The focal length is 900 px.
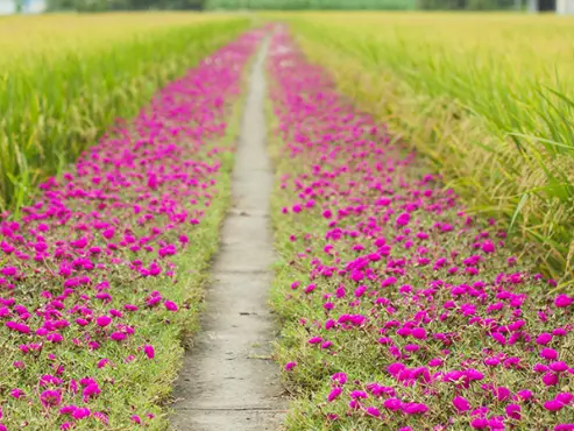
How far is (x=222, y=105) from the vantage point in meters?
12.3

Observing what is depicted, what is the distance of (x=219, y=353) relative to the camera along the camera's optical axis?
13.3 feet

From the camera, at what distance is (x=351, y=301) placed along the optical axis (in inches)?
167

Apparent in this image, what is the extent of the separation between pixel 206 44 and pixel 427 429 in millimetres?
20964

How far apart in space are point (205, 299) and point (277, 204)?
6.16ft

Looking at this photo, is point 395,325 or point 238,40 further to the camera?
point 238,40

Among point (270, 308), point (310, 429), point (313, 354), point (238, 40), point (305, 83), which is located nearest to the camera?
point (310, 429)

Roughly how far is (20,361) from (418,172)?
429 centimetres

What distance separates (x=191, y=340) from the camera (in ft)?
13.6

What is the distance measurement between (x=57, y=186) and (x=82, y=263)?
1993mm

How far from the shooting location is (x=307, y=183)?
6993mm

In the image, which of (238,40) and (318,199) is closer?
(318,199)

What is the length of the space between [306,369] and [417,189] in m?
2.93

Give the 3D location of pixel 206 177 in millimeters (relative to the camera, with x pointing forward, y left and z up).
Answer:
(7334, 653, 308)

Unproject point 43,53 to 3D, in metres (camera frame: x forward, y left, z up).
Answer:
(8.20, 2.23, 1.49)

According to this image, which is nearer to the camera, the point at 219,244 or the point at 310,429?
the point at 310,429

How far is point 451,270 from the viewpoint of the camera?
4.58 m

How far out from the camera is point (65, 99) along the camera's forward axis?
7.74 metres

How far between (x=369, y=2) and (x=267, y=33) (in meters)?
31.6

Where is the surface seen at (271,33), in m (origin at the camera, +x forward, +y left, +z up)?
(38.82, 0.65, 7.88)

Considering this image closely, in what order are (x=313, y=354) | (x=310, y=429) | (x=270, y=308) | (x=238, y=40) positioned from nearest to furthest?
(x=310, y=429), (x=313, y=354), (x=270, y=308), (x=238, y=40)

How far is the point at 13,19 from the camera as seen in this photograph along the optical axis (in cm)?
2662

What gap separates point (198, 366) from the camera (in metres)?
3.90
